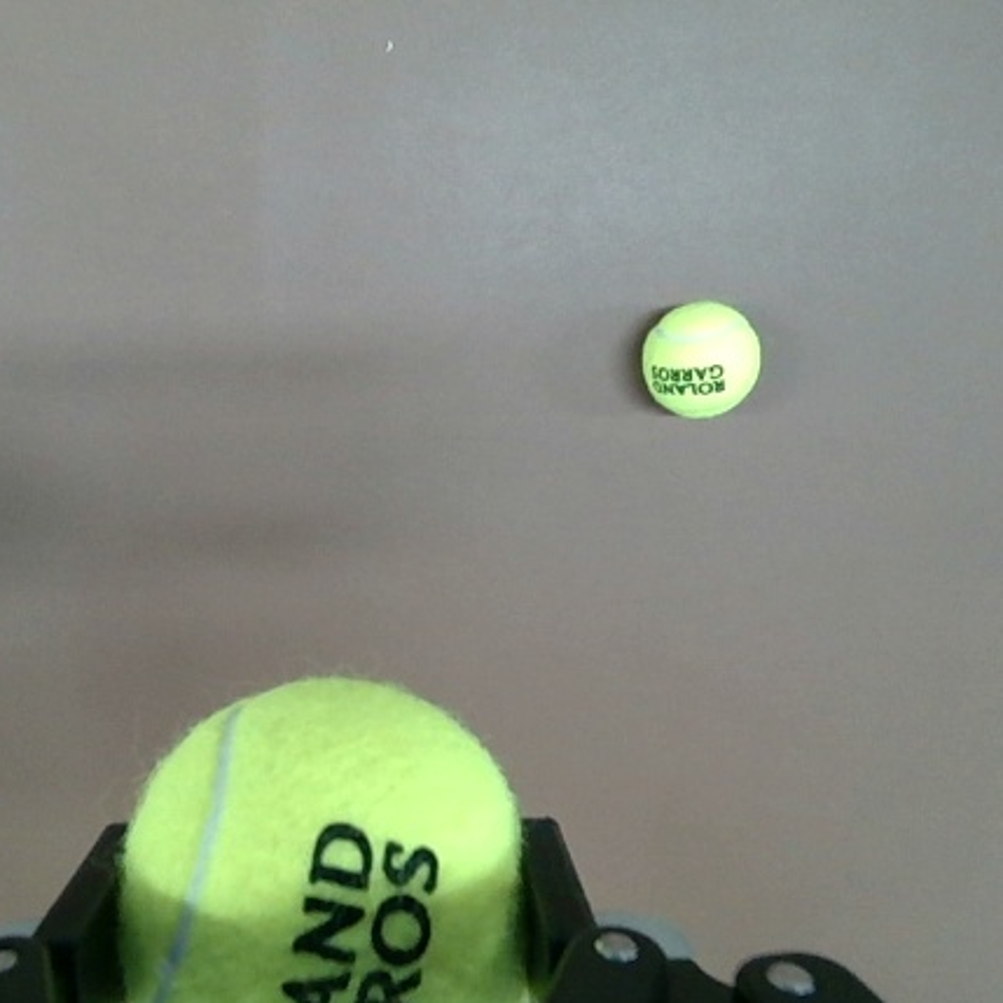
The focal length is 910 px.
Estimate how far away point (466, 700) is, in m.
0.653
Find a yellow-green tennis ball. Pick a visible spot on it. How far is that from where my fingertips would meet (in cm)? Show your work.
Where the fingertips would meet: pixel (331, 856), depth ≈ 16.4 cm
Yellow-green tennis ball: pixel (700, 358), depth ≈ 52.1 cm
Ahead = object depth − fingertip depth = 52.1 − 16.4 = 35.7 cm
Right of the fingertips ≈ 18.9 cm
Down from the fingertips ≈ -15.7 cm
Distance = √(ahead² + right² + down²) = √(35.7² + 18.9² + (-15.7)²) = 43.3 cm
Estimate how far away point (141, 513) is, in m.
0.621
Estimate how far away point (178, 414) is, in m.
0.600
